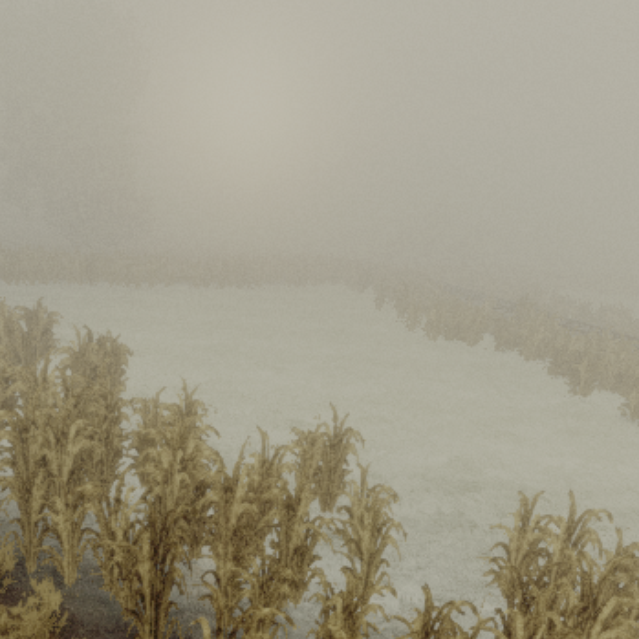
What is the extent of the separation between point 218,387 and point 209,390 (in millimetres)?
513

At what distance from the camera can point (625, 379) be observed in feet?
62.7

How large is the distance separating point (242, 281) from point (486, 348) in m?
16.6

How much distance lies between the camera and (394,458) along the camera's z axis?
41.0ft

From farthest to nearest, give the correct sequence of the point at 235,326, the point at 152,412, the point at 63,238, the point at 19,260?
the point at 63,238 > the point at 19,260 > the point at 235,326 > the point at 152,412

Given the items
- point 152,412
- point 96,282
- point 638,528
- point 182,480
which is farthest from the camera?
point 96,282

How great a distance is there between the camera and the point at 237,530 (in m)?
6.54

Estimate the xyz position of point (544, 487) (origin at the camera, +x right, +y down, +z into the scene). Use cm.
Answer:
(442, 344, 1194)

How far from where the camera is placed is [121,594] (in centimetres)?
575

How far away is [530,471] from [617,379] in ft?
29.1

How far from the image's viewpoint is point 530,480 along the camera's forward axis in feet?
40.2

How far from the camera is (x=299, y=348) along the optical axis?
22.8 m

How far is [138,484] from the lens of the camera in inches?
372

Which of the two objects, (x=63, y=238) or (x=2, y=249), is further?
(x=63, y=238)

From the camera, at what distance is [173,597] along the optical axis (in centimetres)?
645

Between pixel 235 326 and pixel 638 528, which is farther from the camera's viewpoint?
pixel 235 326

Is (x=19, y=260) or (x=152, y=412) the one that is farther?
(x=19, y=260)
